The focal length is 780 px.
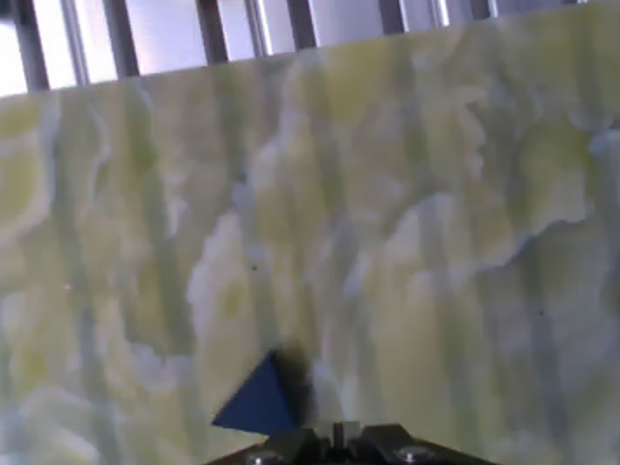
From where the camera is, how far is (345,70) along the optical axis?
0.348 meters

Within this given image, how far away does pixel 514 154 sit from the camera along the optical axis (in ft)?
1.133

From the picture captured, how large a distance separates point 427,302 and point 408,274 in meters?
0.015

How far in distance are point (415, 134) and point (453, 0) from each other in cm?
6.2

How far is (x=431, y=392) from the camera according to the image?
1.152 feet

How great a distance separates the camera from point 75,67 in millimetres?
355

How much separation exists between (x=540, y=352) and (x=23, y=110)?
0.832 feet

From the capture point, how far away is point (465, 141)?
346 mm

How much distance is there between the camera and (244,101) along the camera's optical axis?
1.150ft

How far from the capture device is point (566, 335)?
0.347 m

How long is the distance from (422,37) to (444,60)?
14 mm

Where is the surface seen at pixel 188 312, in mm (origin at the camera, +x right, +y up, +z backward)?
(-54, -36, -355)

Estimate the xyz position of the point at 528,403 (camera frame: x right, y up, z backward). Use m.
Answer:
(0.098, -0.076, -0.349)

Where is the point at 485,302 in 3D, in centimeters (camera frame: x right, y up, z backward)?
(7.8, -3.1, -34.8)

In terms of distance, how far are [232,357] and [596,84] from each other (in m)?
0.203

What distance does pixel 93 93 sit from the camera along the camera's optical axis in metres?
0.354

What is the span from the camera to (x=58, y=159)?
0.356 meters

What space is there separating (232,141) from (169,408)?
122mm
